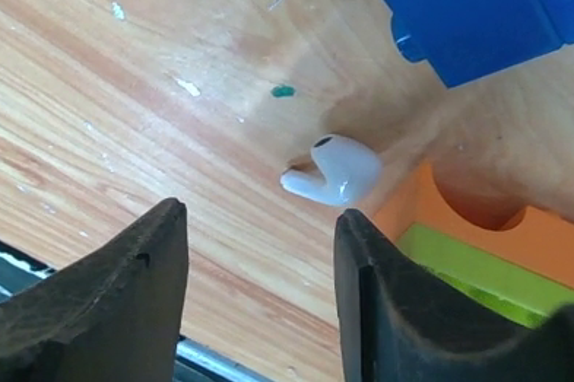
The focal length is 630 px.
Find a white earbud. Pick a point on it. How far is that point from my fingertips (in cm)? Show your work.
Where the fingertips would meet: at (259, 212), depth ≈ 14.9 cm
White earbud: at (348, 162), depth ≈ 16.1 cm
Forward = object depth - fingertip depth = 16.1 - 14.9 = 1.2 cm
Right of the fingertips ≈ 2.2 cm
Down from the fingertips ≈ -1.1 cm
Total distance = sqrt(forward^2 + right^2 + down^2) = sqrt(1.2^2 + 2.2^2 + (-1.1)^2) = 2.7 cm
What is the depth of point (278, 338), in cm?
25.8
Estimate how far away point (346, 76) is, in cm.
14.7
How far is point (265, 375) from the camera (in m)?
0.29
